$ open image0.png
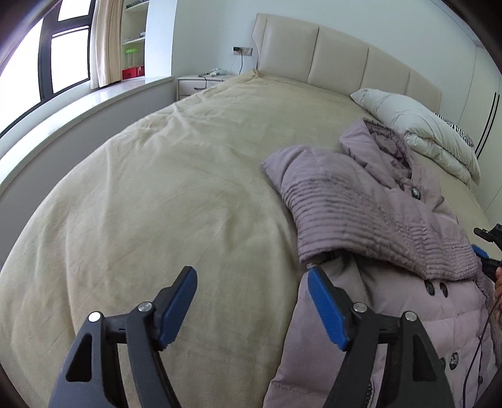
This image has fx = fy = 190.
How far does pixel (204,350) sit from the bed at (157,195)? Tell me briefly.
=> Close to 16.8 cm.
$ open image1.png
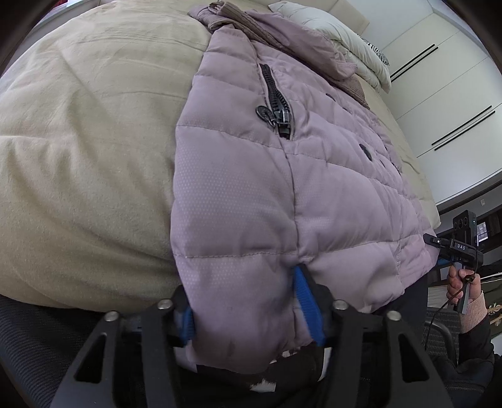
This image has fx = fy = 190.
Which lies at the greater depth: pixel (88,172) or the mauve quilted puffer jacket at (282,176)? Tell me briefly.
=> The mauve quilted puffer jacket at (282,176) lies farther out.
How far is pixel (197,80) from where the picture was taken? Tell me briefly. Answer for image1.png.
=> Somewhere near 13.0 cm.
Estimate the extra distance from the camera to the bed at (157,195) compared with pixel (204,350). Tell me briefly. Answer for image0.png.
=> Close to 9.2 cm.
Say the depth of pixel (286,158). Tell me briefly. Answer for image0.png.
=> Depth: 23.2 cm.
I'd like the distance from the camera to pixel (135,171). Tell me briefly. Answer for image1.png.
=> It's about 9.3 cm away.
